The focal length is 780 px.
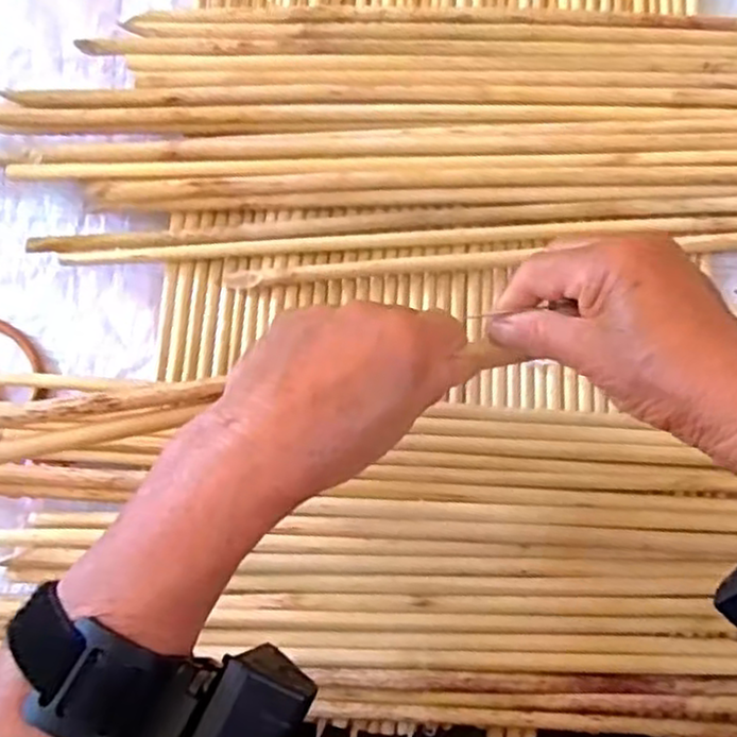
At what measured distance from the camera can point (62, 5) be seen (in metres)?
0.51

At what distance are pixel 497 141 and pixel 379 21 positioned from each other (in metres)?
0.10

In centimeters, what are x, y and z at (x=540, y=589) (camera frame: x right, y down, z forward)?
(9.1, 11.6, 40.1)

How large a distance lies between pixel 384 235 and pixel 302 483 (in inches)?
8.43

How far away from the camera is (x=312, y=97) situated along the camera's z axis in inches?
17.89

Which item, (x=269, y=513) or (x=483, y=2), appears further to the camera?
(x=483, y=2)

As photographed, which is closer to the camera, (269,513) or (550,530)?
(269,513)

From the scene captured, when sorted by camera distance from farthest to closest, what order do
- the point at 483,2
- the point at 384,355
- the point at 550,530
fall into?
the point at 483,2 → the point at 550,530 → the point at 384,355

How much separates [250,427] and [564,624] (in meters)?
0.21

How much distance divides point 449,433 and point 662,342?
17.2 cm

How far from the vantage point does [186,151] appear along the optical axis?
1.501 ft

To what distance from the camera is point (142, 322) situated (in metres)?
0.47

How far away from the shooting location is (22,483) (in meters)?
0.43

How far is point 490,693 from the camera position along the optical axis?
1.273 ft

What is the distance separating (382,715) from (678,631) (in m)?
0.16

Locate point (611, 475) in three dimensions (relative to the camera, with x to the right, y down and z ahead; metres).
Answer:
(0.133, 0.059, 0.415)

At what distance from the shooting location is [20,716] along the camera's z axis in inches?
10.01

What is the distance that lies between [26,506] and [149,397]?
155 mm

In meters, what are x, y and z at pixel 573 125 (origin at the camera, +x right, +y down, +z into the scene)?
(0.121, -0.140, 0.447)

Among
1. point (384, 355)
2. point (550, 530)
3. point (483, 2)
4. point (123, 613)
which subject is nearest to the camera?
point (123, 613)

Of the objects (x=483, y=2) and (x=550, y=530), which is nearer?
(x=550, y=530)

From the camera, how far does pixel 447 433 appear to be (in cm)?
43.5

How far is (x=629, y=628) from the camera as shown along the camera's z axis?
396 millimetres
